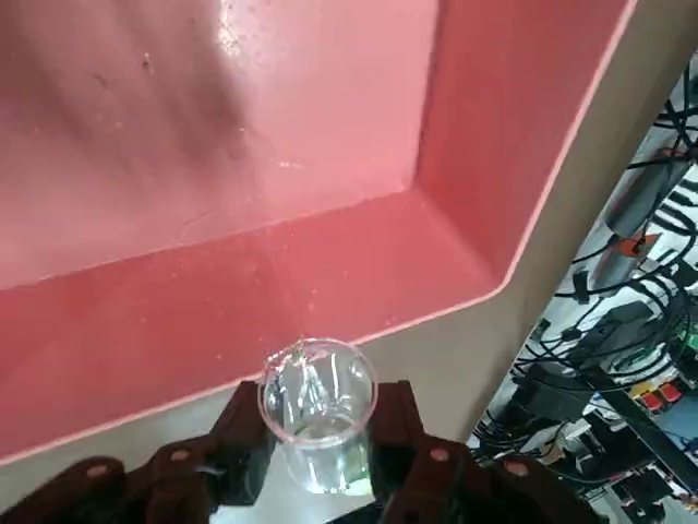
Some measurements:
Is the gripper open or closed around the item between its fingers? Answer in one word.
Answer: Closed
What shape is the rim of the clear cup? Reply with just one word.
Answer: Round
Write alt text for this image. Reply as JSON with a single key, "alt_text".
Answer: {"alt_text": "A dark robot gripper holds a clear cup beside a large pink tray, with tangled black cables off to the right."}
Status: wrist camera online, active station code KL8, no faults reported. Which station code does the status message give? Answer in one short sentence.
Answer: The active station code is KL8.
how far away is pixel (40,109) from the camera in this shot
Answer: 18 cm
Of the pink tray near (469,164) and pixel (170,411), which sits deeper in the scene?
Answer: pixel (170,411)
